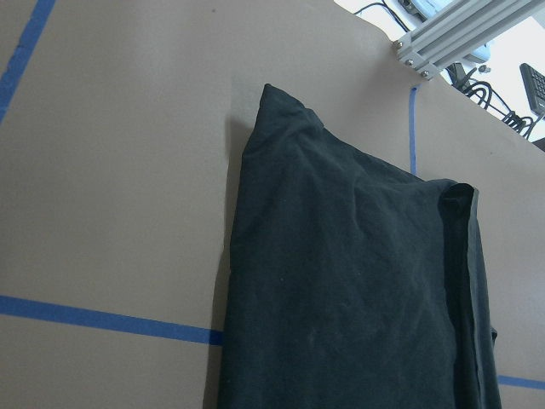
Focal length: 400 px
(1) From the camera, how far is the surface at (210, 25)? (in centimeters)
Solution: 36.4
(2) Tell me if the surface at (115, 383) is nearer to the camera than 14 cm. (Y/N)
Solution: N.
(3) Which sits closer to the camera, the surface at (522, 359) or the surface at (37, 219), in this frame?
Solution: surface at (37, 219)
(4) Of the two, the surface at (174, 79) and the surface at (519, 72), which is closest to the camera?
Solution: surface at (174, 79)
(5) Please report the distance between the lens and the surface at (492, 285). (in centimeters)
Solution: 50.7
